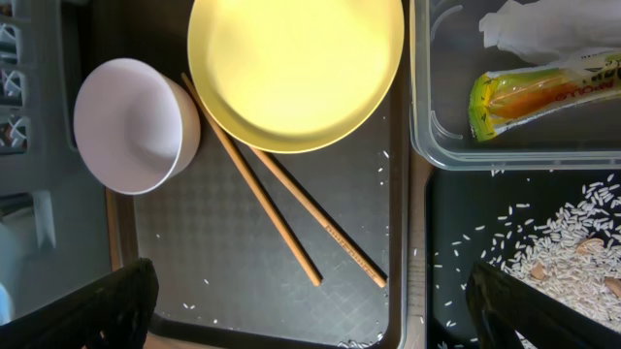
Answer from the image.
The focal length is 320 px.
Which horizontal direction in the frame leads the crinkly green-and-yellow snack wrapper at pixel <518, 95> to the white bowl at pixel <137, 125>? left
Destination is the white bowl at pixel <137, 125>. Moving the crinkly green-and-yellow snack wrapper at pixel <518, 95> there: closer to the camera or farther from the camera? farther
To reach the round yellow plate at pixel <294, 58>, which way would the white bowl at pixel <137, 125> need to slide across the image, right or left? right
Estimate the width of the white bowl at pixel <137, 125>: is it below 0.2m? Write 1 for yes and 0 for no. 1
